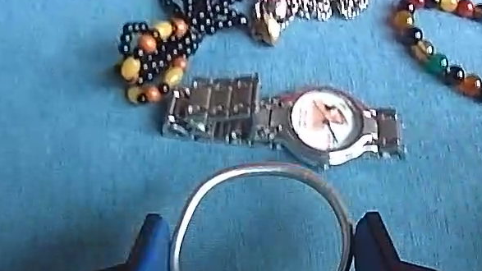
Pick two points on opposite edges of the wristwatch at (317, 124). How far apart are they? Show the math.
Actual size ≈ 7.9 cm
Endpoints: (168, 100), (401, 139)
Size in pixels = √((401 - 168)² + (139 - 100)²) = 236 px
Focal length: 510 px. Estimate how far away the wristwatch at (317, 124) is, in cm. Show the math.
Distance = focal length × actual size / size in pixels = 510 × 7.9 / 236 = 17.1 cm
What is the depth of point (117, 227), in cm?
14.5
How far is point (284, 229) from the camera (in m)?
0.150
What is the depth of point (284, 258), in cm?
14.4
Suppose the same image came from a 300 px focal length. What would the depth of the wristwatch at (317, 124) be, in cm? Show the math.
Distance = focal length × actual size / size in pixels = 300 × 7.9 / 236 = 10.0 cm
